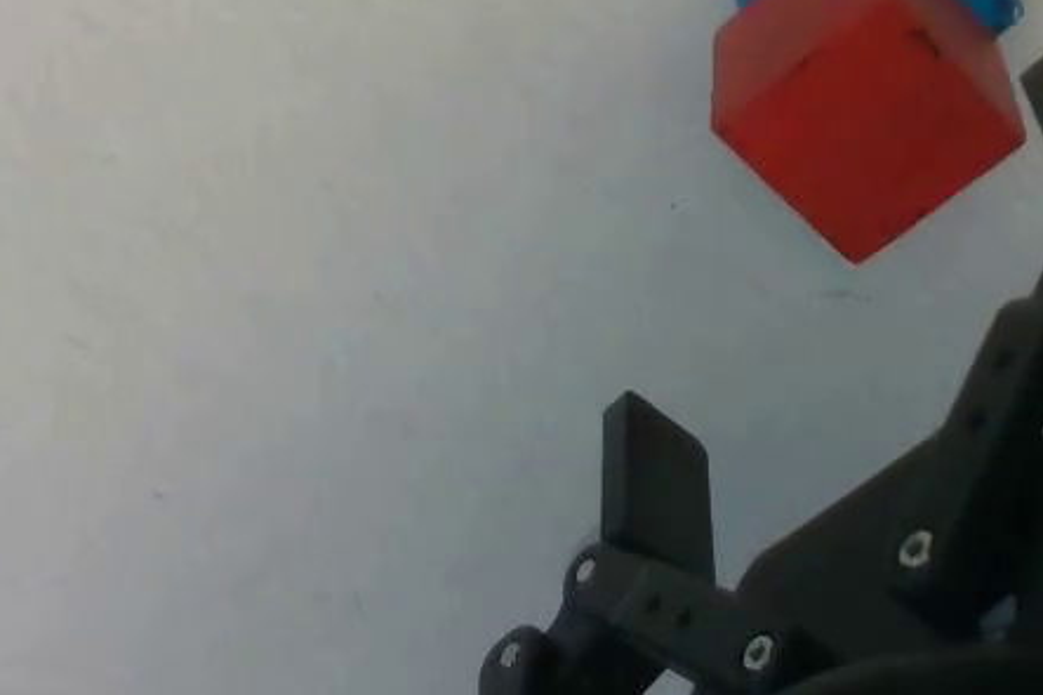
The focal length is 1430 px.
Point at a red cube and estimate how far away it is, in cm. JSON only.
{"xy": [862, 88], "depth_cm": 30.2}
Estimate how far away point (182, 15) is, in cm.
40.1
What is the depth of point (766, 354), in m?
0.470
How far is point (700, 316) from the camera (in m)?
0.461
